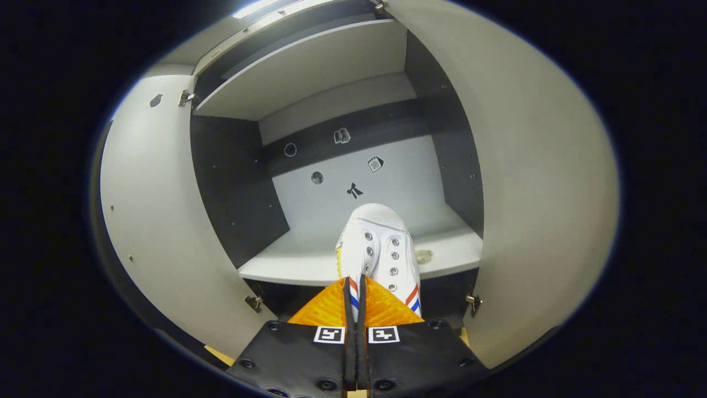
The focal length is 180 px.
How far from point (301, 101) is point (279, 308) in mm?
678

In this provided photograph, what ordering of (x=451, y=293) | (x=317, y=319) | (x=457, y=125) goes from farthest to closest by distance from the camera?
(x=451, y=293)
(x=457, y=125)
(x=317, y=319)

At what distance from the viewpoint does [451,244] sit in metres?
0.256

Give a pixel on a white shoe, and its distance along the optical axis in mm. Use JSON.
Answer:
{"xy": [375, 249], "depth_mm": 157}

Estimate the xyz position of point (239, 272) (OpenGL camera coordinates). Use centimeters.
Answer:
(-26.3, -18.0, -31.2)

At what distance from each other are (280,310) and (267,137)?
591 mm

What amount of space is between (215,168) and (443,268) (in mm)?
503

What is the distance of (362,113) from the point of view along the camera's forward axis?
1.358 feet

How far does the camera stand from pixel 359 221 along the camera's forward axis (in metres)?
0.166

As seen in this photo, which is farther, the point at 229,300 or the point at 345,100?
the point at 345,100

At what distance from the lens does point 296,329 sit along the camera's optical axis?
0.199 feet

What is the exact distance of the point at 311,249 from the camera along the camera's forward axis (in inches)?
15.07

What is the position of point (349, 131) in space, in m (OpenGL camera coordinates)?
(-0.014, 0.216, -0.436)

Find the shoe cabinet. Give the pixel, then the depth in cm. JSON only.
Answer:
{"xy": [243, 187], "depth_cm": 40.4}

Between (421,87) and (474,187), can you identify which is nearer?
(474,187)

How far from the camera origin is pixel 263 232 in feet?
1.471

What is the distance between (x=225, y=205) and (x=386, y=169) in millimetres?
418

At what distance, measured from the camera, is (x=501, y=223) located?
133mm

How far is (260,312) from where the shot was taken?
1.020 ft
